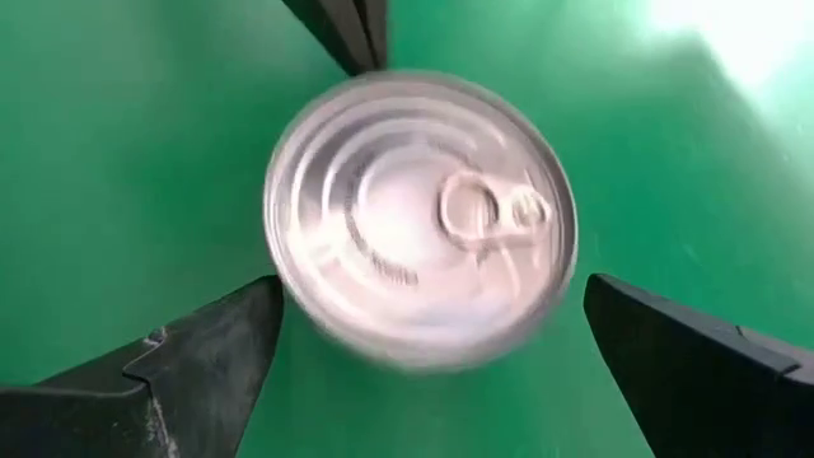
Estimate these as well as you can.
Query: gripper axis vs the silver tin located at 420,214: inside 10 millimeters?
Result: Nope
